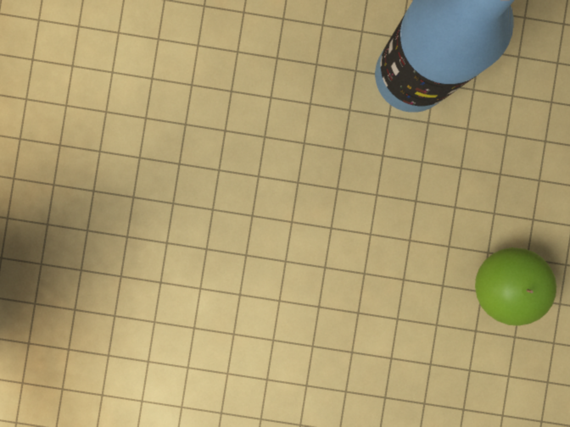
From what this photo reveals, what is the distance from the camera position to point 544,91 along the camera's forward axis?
67.9cm

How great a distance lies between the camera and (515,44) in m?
0.679

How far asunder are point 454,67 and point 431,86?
6.2 cm

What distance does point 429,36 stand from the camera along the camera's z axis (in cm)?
47.5

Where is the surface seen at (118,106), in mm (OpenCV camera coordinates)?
(-164, -106, 679)

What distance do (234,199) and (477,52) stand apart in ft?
0.966

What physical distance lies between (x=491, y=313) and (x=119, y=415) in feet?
1.224

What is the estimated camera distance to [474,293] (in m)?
0.679

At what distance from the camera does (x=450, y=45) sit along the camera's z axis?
467 millimetres

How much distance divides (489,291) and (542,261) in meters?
0.056

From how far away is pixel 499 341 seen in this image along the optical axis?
0.679 m

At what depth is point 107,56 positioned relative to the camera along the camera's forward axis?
67.9 centimetres

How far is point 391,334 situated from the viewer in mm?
679

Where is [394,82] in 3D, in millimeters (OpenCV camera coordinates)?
(97, -115, 603)

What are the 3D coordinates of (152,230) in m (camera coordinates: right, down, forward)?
(-0.131, 0.016, 0.679)

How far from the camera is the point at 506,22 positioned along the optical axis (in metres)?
0.462
